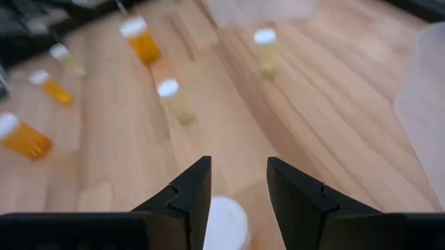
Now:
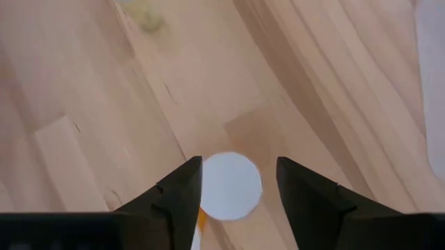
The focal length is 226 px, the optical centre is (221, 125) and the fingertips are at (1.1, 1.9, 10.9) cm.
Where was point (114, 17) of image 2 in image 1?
[162, 116]
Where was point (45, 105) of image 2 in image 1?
[97, 172]
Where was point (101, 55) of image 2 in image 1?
[147, 140]
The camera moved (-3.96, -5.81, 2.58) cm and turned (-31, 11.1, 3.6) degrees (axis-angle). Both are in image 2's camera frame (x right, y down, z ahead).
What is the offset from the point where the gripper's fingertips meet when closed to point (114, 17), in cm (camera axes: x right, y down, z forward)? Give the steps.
Same point in image 1: (162, 116)
Lens distortion: small
Without the rotation = (162, 116) rotated by (31, -11.1, -3.6) degrees = (88, -24)
Parallax in y = -24 - 17 = -41 px
Pixels from centre = -24 - 125 = -149 px
Depth = (focal length × move down - pixels from centre × move ahead) / parallax = (226 × (-5.81) - (-149) × 2.58) / (-41) = (-1313.06 - (-384.42)) / (-41) = -928.64 / (-41) = 22.6 cm
Right of the camera = (x - centre x) × depth / focal length = (114 - 221) × 22.6 / 226 = -10.7 cm
Down from the camera = (y - centre y) × depth / focal length = (17 - 125) × 22.6 / 226 = -10.8 cm
Offset = (right, down, depth) - fingertips = (-10.7, -10.8, 22.6) - (1.1, 1.9, 10.9) = (-11.8, -12.7, 11.7) cm
Between the fingers? no
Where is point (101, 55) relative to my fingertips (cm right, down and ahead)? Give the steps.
Same point in image 1: (147, 140)
Lens distortion: small
Without the rotation = (147, 140) rotated by (31, -11.1, -3.6) degrees = (78, 11)
Parallax in y = 11 - 55 = -44 px
Pixels from centre = 11 - 125 = -114 px
Depth = (focal length × move down - pixels from centre × move ahead) / parallax = (226 × (-5.81) - (-114) × 2.58) / (-44) = (-1313.06 - (-294.12)) / (-44) = -1018.94 / (-44) = 23.2 cm
Right of the camera = (x - centre x) × depth / focal length = (101 - 221) × 23.2 / 226 = -12.3 cm
Down from the camera = (y - centre y) × depth / focal length = (55 - 125) × 23.2 / 226 = -7.2 cm
Offset = (right, down, depth) - fingertips = (-12.3, -7.2, 23.2) - (1.1, 1.9, 10.9) = (-13.4, -9.1, 12.3) cm
Between the fingers? no
